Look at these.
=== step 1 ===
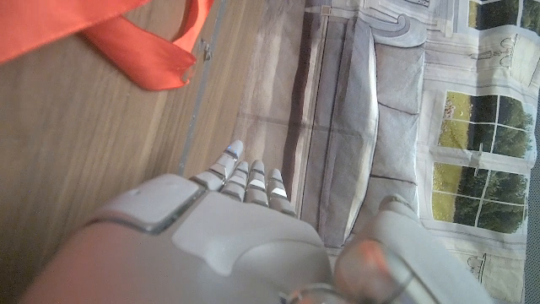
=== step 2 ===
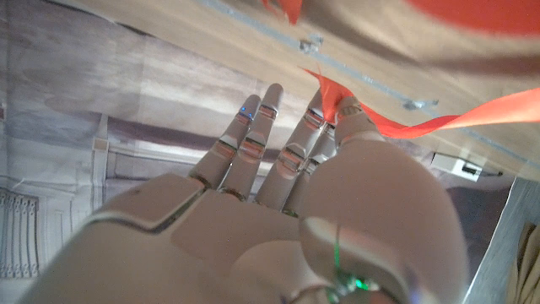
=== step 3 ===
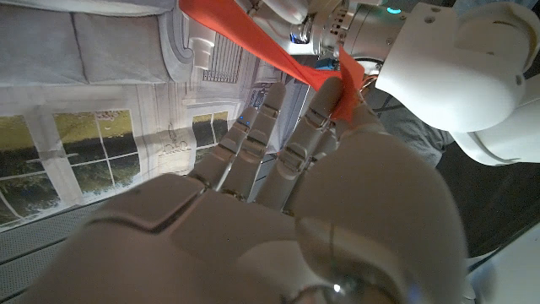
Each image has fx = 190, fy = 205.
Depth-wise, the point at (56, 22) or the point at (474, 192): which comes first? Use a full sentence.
Measured from the camera, the closer of the point at (56, 22) and the point at (474, 192) is the point at (56, 22).

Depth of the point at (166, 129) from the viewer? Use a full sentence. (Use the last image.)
The distance between the camera and the point at (166, 129) comes out to 64.1 cm.

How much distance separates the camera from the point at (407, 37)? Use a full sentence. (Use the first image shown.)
In camera coordinates, the point at (407, 37) has a depth of 54.9 cm.

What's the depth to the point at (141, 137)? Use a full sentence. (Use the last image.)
The distance between the lens and the point at (141, 137) is 58.6 cm.

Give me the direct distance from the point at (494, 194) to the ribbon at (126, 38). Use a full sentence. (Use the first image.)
The distance separating the point at (494, 194) and the ribbon at (126, 38) is roughly 80.6 cm.

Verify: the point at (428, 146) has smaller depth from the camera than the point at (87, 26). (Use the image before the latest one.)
No

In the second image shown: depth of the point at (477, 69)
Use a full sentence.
The distance between the lens and the point at (477, 69) is 13.8 cm.

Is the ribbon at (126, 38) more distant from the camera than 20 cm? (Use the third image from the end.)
No

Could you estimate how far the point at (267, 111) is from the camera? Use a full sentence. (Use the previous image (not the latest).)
The point at (267, 111) is at a depth of 13.4 cm.

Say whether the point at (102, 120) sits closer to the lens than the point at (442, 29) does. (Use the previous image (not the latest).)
No

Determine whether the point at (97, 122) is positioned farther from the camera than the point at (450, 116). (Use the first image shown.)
No

